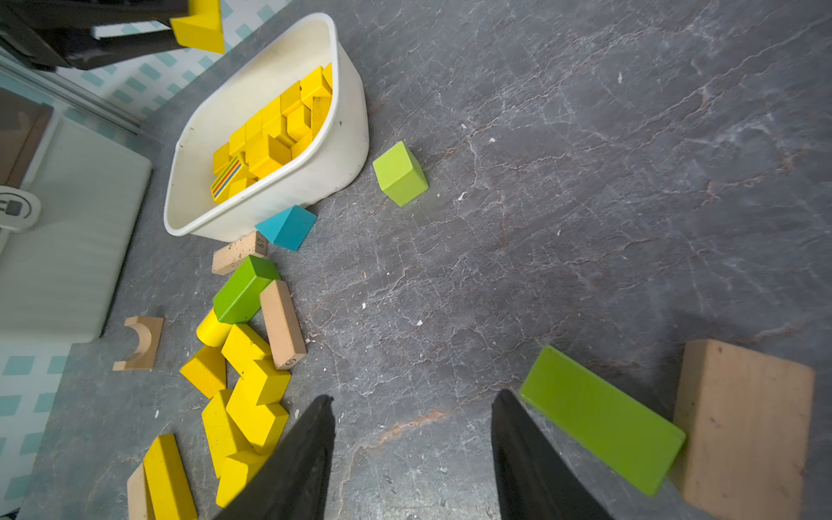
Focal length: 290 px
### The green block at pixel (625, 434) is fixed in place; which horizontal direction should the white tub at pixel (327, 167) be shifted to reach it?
right

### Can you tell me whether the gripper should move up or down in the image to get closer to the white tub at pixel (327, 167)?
up

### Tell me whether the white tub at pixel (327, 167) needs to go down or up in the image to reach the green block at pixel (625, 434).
down

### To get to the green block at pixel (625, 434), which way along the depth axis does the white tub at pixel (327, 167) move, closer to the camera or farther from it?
closer

